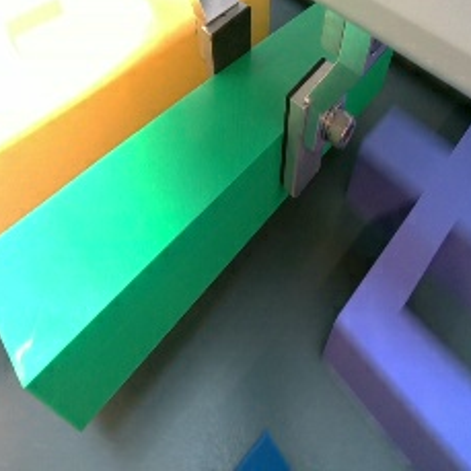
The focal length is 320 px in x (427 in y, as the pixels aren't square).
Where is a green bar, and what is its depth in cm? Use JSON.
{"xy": [83, 288], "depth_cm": 9.9}
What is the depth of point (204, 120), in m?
0.141
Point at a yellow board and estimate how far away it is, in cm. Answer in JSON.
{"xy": [79, 60], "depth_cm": 14.9}
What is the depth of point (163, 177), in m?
0.123
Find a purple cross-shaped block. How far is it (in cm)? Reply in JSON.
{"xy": [459, 227], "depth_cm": 13.4}
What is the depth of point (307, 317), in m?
0.147
